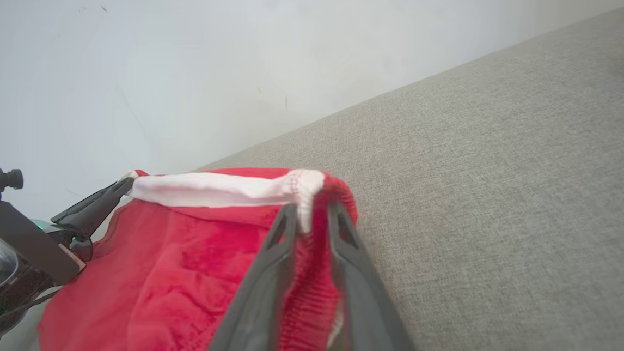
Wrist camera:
Estimate the camera's range to the point at (488, 279).
0.105m.

Estimate the camera's range to the point at (460, 110).
0.212m.

Estimate the camera's range to the point at (403, 263).
0.126m.

Estimate the camera's range to the point at (514, 203).
0.127m.

Estimate the camera's range to the point at (618, 50).
0.197m.

Estimate the camera's range to the point at (187, 122).
0.548m.

From where this photo was taken, how far away is the point at (29, 242)?
0.211m.

